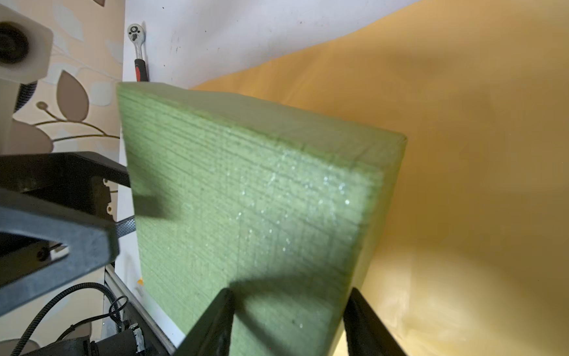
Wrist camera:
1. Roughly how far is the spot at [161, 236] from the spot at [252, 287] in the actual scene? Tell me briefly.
The distance is about 6.9 cm.
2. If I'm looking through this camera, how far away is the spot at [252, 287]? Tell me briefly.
Roughly 8.9 cm from the viewpoint.
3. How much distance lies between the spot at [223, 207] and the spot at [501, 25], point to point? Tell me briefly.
My estimate is 15.5 cm.
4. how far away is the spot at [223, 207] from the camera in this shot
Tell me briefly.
The camera is 8.8 cm from the spot at [223, 207].
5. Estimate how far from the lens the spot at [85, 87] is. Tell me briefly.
The spot at [85, 87] sits about 56.1 cm away.
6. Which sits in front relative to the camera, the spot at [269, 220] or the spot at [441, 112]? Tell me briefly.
The spot at [269, 220] is in front.
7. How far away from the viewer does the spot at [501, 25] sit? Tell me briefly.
10.4 cm from the camera.
